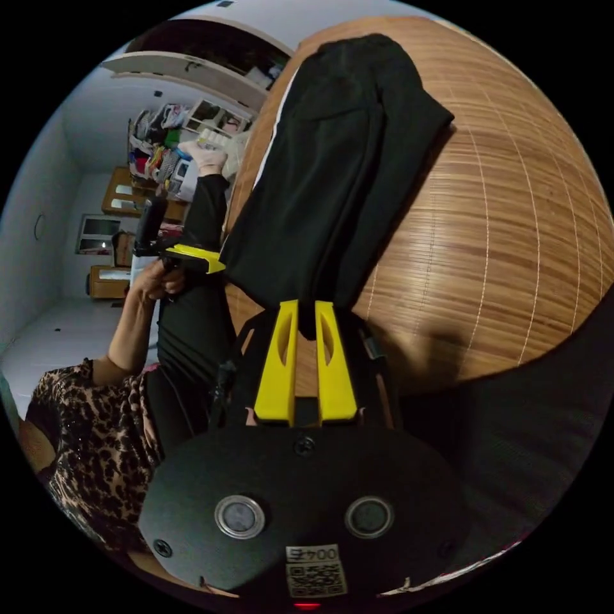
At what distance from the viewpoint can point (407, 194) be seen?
0.155 metres

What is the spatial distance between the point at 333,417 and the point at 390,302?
151mm

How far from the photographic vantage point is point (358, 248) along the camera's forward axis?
18.1cm

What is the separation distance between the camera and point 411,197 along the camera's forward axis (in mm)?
155

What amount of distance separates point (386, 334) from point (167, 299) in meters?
0.456

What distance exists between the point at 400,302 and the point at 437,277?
0.046 metres

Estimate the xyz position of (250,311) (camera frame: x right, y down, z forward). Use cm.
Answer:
(-11.8, -0.2, 34.3)

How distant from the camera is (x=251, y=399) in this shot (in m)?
0.064

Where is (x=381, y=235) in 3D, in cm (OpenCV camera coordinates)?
(7.4, -7.9, 16.9)

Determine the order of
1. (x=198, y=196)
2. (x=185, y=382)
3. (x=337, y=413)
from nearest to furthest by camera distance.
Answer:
(x=337, y=413) < (x=185, y=382) < (x=198, y=196)

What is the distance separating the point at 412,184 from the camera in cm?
15.1

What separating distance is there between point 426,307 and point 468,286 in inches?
1.92

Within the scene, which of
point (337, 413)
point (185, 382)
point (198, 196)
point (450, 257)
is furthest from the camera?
point (198, 196)

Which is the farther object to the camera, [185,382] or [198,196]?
[198,196]

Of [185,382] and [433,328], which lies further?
[185,382]

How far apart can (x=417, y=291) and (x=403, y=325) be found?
0.123ft

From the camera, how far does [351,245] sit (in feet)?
0.601

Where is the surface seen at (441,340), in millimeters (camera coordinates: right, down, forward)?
(130, 28, 148)

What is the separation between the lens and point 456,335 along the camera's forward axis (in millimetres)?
139

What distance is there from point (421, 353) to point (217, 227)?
56.9 cm

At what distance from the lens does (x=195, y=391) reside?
10.52 inches

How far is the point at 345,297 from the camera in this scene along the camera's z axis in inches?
7.83

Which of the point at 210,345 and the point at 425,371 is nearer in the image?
the point at 425,371
